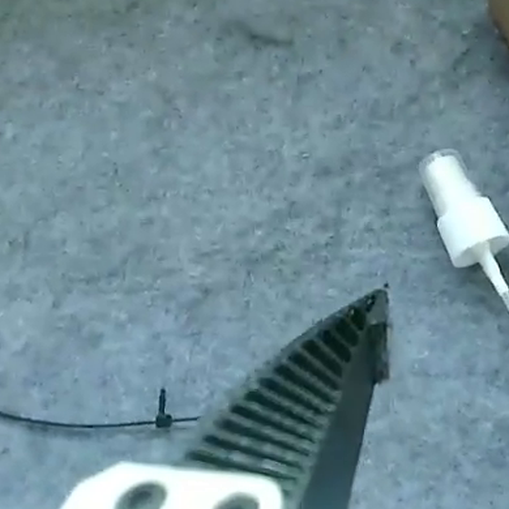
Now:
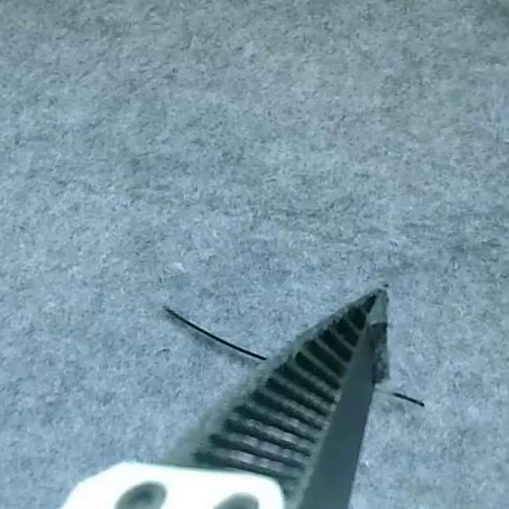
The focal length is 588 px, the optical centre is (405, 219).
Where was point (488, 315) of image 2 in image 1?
[290, 314]
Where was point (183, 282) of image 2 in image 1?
[4, 379]
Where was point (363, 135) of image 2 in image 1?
[138, 182]
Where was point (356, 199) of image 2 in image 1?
[147, 246]
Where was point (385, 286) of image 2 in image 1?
[194, 319]
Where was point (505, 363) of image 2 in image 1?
hidden
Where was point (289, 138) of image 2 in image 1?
[69, 208]
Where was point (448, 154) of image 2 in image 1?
[220, 177]
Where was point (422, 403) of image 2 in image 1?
hidden
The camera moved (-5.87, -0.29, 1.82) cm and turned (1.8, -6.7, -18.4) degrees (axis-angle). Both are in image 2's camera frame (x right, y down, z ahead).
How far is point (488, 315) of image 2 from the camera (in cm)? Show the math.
Match in image 1: (290, 314)
Lens distortion: small
Corrected for the turn = (290, 314) rotated by (-1.8, 6.7, 18.4) degrees = (332, 301)
Shift in x = 332 - 488 = -156 px
Pixels from centre = 332 - 405 = -73 px
Depth = (focal length * move right - pixels from centre * move ahead) / shift = (588 * (-5.87) - (-73) * 1.82) / (-156) = (-3451.56 - (-132.86)) / (-156) = -3318.7 / (-156) = 21.3 cm
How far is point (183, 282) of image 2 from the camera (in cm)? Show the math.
Match in image 1: (4, 379)
Lens distortion: small
Corrected for the turn = (4, 379) rotated by (-1.8, 6.7, 18.4) degrees = (65, 271)
Shift in x = 65 - 183 = -118 px
Pixels from centre = 65 - 405 = -340 px
Depth = (focal length * move right - pixels from centre * move ahead) / shift = (588 * (-5.87) - (-340) * 1.82) / (-118) = (-3451.56 - (-618.8)) / (-118) = -2832.76 / (-118) = 24.0 cm
